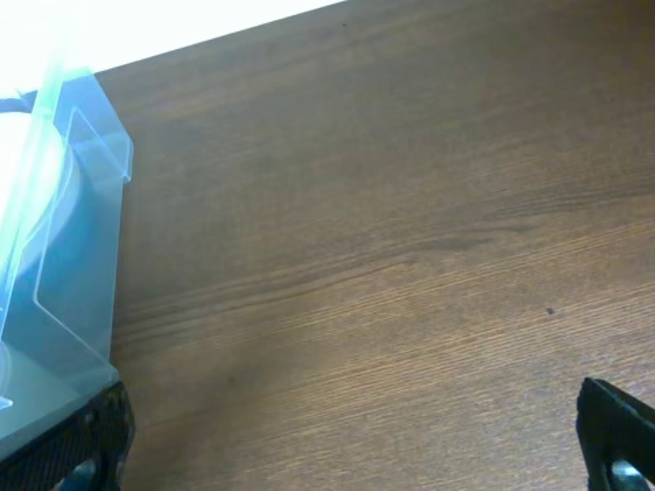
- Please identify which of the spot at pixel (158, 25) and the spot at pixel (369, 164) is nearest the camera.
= spot at pixel (369, 164)
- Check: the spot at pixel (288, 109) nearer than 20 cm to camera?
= Nope
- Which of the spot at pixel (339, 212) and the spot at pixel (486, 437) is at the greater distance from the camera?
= spot at pixel (339, 212)
